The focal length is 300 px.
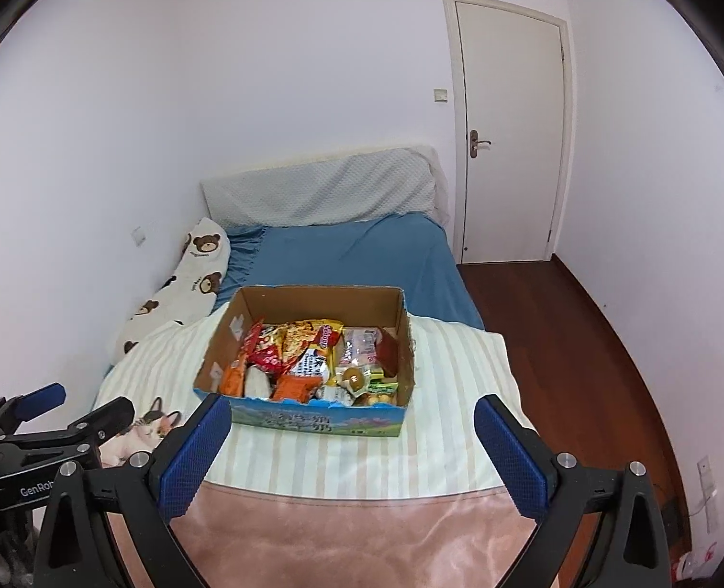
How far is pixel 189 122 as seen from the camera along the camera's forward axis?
143.8cm

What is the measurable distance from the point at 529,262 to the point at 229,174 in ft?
7.68

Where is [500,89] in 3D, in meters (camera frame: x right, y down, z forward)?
(0.871, -1.287, 1.360)

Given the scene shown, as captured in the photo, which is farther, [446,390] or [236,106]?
[236,106]

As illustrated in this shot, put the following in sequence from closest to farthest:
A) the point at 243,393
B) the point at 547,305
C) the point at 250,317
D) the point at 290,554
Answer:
the point at 290,554 < the point at 243,393 < the point at 250,317 < the point at 547,305

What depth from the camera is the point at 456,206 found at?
1.90 m

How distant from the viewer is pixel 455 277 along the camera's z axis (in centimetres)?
127.3

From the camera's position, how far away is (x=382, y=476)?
38.1 cm

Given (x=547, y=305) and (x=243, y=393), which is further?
(x=547, y=305)

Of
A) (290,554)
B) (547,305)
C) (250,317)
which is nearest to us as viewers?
(290,554)

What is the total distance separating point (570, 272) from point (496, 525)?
2.18 meters

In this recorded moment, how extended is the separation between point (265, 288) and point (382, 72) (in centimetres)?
154.5

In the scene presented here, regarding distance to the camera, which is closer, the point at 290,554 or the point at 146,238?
the point at 290,554

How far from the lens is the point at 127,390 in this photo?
47.8 cm

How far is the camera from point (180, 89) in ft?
4.23

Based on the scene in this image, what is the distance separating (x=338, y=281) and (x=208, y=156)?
127.0 cm

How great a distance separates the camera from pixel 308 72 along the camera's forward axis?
1.35 metres

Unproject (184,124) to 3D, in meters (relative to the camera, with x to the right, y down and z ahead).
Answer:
(-1.122, -1.114, 1.410)

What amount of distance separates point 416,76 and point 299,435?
182.8 cm

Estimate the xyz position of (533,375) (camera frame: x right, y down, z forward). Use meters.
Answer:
(0.913, 0.415, 1.324)

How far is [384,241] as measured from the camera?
1566mm

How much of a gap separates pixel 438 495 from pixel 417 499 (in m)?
0.03

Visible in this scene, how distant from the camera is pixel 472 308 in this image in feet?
3.71
